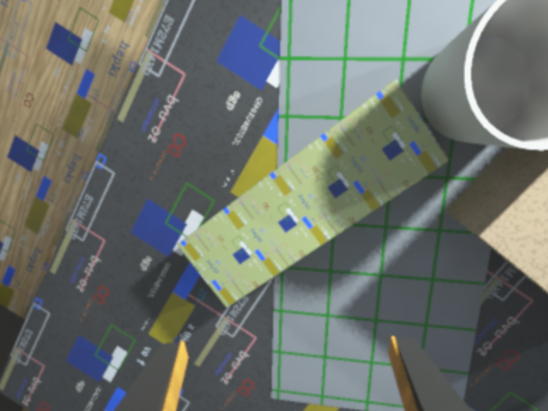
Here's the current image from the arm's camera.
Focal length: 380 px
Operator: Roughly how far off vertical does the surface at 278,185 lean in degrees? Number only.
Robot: 90
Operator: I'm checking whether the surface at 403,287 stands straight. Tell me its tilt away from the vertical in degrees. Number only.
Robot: 90
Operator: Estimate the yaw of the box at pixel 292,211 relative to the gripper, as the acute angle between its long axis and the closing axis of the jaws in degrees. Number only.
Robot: 35
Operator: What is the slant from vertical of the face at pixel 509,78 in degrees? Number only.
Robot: 90
